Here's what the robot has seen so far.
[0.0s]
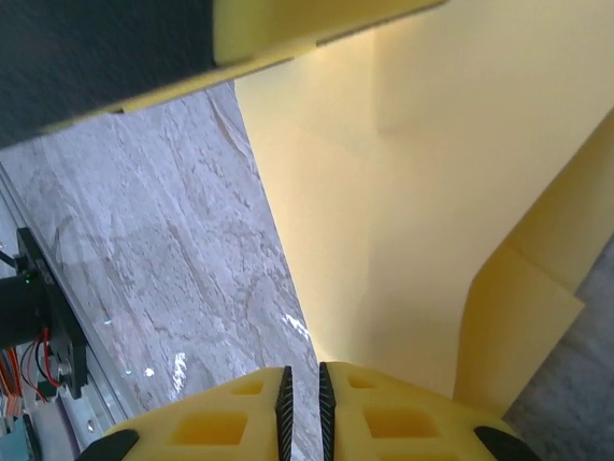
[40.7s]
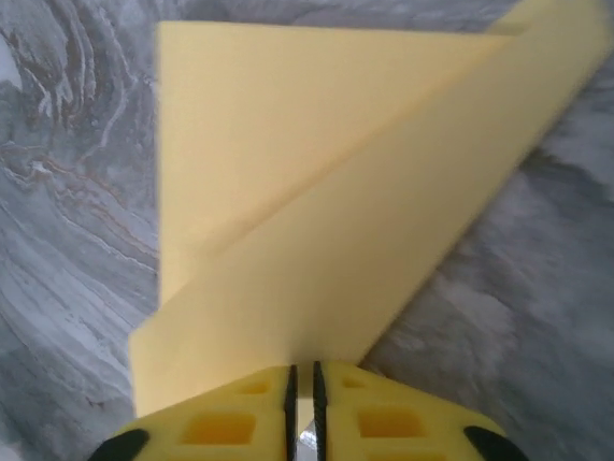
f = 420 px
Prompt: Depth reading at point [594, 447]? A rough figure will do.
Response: Roughly 7 centimeters.

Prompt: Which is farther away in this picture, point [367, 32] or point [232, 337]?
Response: Looks like point [232, 337].

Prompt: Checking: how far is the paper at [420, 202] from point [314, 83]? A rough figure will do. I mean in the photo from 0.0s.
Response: It comes to 4 centimeters.

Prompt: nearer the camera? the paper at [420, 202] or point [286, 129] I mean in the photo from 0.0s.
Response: It looks like the paper at [420, 202] is nearer.

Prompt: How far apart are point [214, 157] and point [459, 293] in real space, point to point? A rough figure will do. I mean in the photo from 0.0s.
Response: Roughly 9 centimeters.

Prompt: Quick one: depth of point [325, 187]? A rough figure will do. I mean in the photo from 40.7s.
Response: About 8 centimeters.

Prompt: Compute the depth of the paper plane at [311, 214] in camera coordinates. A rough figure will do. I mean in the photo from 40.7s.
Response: That's 9 centimeters.

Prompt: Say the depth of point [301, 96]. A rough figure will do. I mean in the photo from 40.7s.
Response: The depth is 8 centimeters.

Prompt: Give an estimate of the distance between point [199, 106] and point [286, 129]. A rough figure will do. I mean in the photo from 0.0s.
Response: Approximately 4 centimeters.

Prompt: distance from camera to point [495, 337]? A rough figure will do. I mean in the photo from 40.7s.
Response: Maybe 8 centimeters.

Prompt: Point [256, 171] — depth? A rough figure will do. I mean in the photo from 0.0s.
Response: Depth: 12 centimeters.

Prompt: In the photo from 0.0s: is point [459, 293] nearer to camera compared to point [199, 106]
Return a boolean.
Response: True

